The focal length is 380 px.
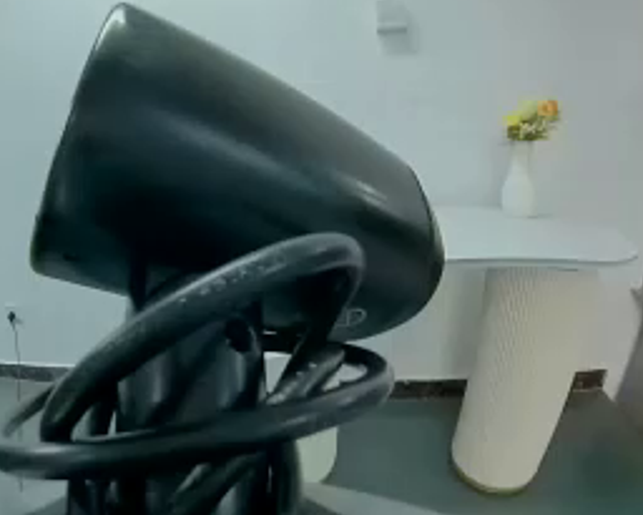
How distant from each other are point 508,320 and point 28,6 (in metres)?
1.889

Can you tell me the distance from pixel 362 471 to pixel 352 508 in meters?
1.306

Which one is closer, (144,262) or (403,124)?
(144,262)

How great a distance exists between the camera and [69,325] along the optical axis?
146.5 cm

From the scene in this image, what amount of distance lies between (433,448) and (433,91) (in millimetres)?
1173

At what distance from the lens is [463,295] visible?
1413mm

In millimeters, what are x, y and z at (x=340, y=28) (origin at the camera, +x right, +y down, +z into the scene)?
(94, -704, 1133)

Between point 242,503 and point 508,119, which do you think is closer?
point 242,503

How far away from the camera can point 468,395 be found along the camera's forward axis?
1.152 metres

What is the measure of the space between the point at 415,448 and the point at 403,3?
1424mm

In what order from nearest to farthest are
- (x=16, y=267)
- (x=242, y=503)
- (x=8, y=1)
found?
(x=242, y=503) → (x=8, y=1) → (x=16, y=267)

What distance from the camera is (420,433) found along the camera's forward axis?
4.506 feet

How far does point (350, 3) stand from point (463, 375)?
4.518 feet

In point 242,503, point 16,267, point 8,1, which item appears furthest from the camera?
point 16,267

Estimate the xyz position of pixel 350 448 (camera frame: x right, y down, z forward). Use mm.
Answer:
(132, 667, 1296)

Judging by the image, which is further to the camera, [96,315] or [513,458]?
[96,315]

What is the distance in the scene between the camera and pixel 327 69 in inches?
46.12

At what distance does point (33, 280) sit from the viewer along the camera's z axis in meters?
1.387

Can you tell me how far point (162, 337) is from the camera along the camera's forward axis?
0.070m

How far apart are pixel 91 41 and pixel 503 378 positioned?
5.493 ft

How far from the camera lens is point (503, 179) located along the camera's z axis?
1.287 metres

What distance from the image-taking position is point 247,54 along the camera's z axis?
1145 millimetres

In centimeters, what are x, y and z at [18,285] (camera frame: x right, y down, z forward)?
(-140.5, 11.6, 139.2)
